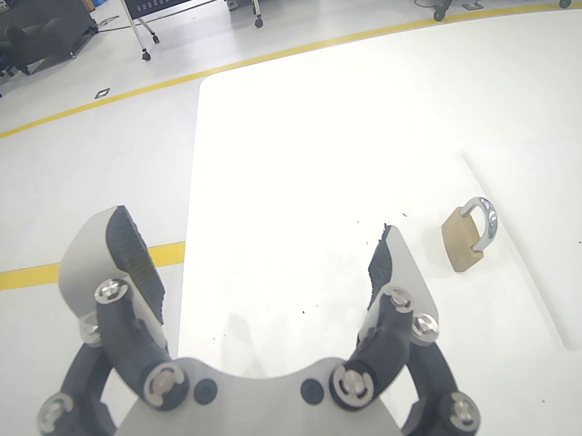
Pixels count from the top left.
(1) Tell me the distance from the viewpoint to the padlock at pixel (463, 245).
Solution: 0.206 m
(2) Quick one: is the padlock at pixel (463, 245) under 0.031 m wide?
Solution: No
